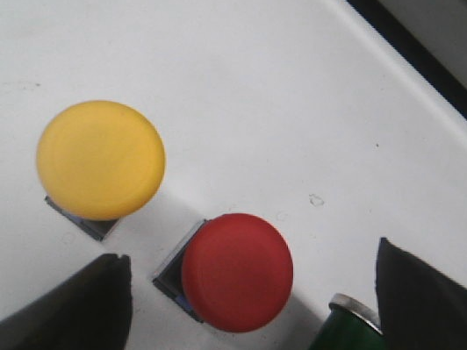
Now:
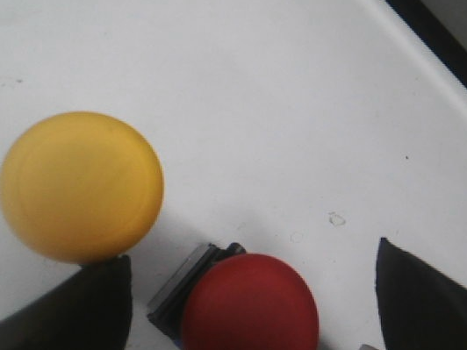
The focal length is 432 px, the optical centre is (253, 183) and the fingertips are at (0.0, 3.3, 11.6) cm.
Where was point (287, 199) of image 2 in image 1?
[272, 183]
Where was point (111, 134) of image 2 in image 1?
[122, 117]
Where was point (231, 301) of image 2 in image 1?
[221, 248]
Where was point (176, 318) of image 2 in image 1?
[178, 276]
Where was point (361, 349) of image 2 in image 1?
[334, 297]
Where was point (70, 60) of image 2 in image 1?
[80, 65]
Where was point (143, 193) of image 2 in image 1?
[149, 165]
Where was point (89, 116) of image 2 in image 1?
[105, 103]
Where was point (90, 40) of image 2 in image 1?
[97, 48]
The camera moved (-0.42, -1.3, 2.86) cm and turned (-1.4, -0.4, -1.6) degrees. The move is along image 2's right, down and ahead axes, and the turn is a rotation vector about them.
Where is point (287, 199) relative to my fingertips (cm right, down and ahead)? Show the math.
In image 1: (272, 183)
Lens distortion: small
With the camera's turn undone = (272, 183) rotated by (1.4, 0.4, 1.6) degrees = (275, 173)
Disparity in y = 173 − 199 = -26 px
Pixels from centre = 173 − 183 = -10 px
Depth = (focal length × move down − pixels from centre × move ahead) / disparity = (432 × (-1.3) − (-10) × 2.86) / (-26) = (-561.6 − (-28.6)) / (-26) = -533 / (-26) = 20.5 cm
Right of the camera = (x − centre x) × depth / focal length = (287 − 253) × 20.5 / 432 = 1.6 cm
Down from the camera = (y − centre y) × depth / focal length = (199 − 183) × 20.5 / 432 = 0.8 cm
From the fingertips = (right, down, depth) − fingertips = (1.6, 0.8, 20.5) − (0.0, 3.3, 11.6) = (1.6, -2.5, 8.9) cm
Between the fingers? no
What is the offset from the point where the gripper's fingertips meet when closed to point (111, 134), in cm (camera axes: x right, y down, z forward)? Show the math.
In image 1: (122, 117)
Lens distortion: small
With the camera's turn undone = (122, 117) rotated by (1.4, 0.4, 1.6) degrees = (127, 103)
Disparity in y = 103 − 134 = -31 px
Pixels from centre = 103 − 183 = -80 px
Depth = (focal length × move down − pixels from centre × move ahead) / disparity = (432 × (-1.3) − (-80) × 2.86) / (-31) = (-561.6 − (-228.8)) / (-31) = -332.8 / (-31) = 10.7 cm
Right of the camera = (x − centre x) × depth / focal length = (111 − 253) × 10.7 / 432 = -3.5 cm
Down from the camera = (y − centre y) × depth / focal length = (134 − 183) × 10.7 / 432 = -1.2 cm
From the fingertips = (right, down, depth) − fingertips = (-3.5, -1.2, 10.7) − (0.0, 3.3, 11.6) = (-3.5, -4.5, -0.9) cm
Between the fingers? no
